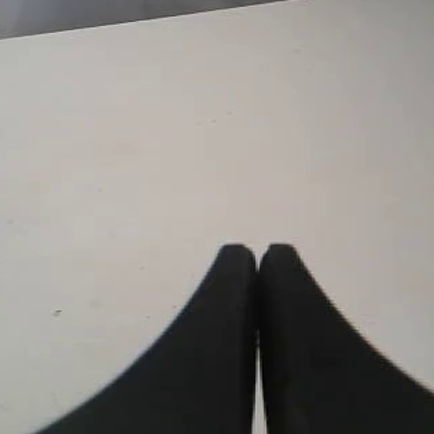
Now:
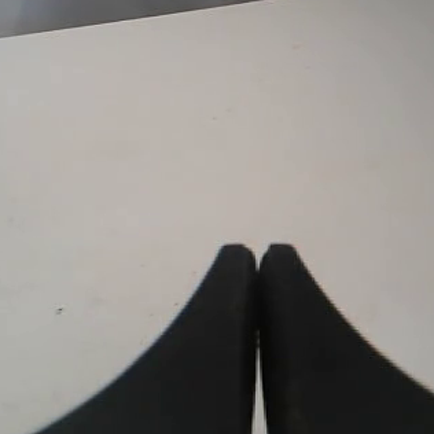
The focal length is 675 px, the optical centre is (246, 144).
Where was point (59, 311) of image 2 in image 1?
[57, 313]
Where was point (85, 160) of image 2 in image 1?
[84, 161]
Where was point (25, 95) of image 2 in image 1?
[24, 96]
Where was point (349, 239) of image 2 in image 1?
[348, 243]
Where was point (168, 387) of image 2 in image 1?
on the gripper
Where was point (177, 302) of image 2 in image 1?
[175, 305]
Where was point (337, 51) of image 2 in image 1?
[336, 55]
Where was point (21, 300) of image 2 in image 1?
[18, 301]
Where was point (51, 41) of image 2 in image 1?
[50, 43]
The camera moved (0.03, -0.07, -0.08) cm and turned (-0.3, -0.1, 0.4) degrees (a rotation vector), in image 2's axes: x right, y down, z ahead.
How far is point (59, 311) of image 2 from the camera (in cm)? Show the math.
Match in image 1: (57, 313)
Lens distortion: small
Without the rotation = (57, 313) rotated by (0.3, 0.1, -0.4) degrees = (60, 310)
Parallax in x = 60 − 59 = 1 px, too small to triangulate
Depth by eye ≈ 37.1 cm
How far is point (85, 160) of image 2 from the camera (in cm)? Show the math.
Match in image 1: (84, 161)
Lens distortion: small
Without the rotation = (84, 161) rotated by (0.3, 0.1, -0.4) degrees = (85, 159)
Parallax in y = 159 − 160 = -1 px, too small to triangulate
Depth by eye ≈ 49.0 cm
